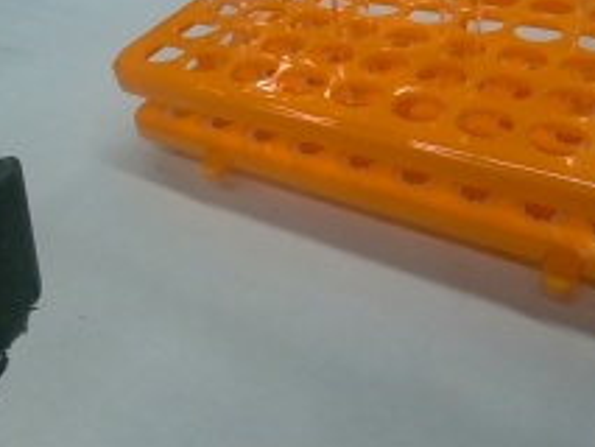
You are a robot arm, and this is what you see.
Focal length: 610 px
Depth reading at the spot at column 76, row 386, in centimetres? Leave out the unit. 19.6
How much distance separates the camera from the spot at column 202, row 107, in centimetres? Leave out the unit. 23.5
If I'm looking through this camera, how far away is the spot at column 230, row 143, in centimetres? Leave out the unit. 24.0
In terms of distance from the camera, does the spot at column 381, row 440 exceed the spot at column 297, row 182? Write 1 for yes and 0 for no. 0
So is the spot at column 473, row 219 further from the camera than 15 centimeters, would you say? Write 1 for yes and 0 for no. 1
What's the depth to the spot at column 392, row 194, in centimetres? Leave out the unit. 21.3
